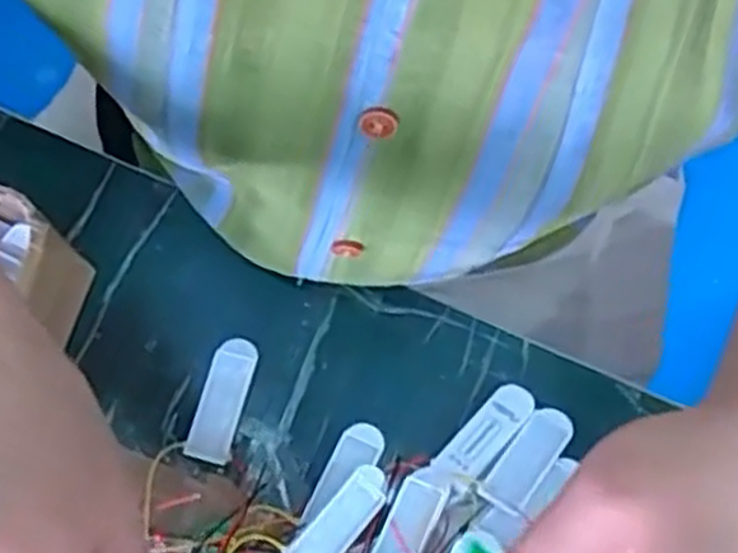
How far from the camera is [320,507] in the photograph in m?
0.398

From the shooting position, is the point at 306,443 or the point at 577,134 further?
the point at 306,443

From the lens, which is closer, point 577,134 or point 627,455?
point 627,455

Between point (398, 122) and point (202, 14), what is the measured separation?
7.0cm

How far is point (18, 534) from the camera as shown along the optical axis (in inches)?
8.12

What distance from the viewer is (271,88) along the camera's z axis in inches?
11.10

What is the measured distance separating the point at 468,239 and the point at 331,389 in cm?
12.2

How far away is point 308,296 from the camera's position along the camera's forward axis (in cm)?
43.3

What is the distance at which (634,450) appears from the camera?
243 mm

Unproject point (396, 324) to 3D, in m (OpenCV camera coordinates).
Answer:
(0.013, 0.024, 0.435)

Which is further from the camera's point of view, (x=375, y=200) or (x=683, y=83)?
(x=375, y=200)

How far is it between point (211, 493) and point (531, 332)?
225 millimetres

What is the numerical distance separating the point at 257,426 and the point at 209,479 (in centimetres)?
3.3

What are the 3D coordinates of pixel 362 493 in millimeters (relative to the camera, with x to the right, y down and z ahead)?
(-3, 97, 398)

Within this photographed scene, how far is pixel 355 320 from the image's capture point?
434mm

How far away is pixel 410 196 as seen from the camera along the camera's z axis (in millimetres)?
323

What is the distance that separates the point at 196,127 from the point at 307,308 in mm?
154

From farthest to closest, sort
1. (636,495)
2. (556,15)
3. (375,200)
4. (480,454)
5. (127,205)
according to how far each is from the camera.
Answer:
1. (127,205)
2. (480,454)
3. (375,200)
4. (556,15)
5. (636,495)

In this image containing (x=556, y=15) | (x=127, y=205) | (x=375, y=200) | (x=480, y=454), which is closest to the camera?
(x=556, y=15)

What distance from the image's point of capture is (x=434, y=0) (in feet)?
0.822

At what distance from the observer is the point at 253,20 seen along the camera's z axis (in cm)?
26.4

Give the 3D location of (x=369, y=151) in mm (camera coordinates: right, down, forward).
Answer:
(0, -42, 301)
